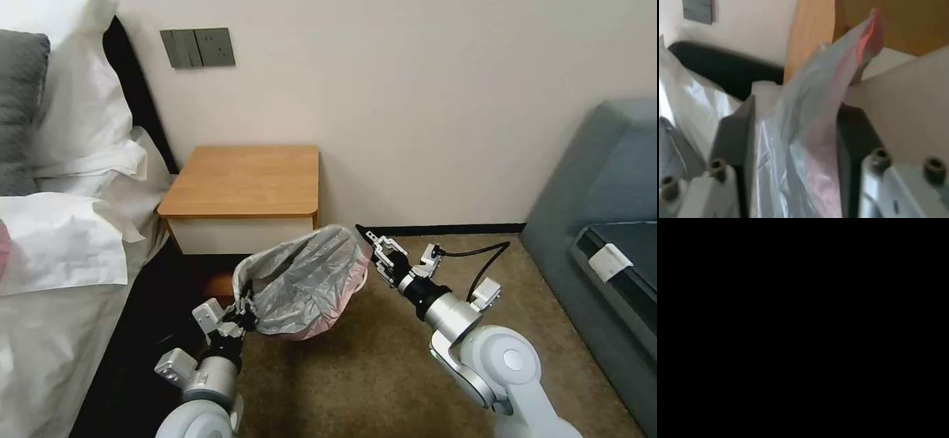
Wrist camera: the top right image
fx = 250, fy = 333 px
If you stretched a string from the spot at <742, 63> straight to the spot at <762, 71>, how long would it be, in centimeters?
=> Best guess: 7.1 centimeters.
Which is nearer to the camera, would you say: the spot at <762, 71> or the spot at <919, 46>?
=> Going with the spot at <919, 46>.
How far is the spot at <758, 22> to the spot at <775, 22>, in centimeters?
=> That's roughly 5.0 centimeters.
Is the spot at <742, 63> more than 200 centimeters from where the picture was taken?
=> No.
